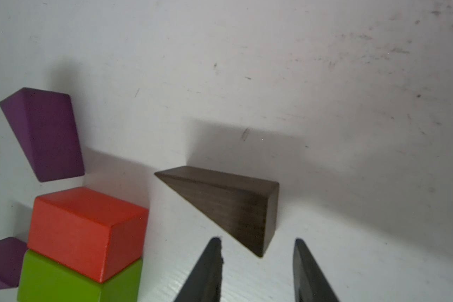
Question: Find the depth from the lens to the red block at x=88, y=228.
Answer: 12.7 centimeters

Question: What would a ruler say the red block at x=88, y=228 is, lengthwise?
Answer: 6.6 centimeters

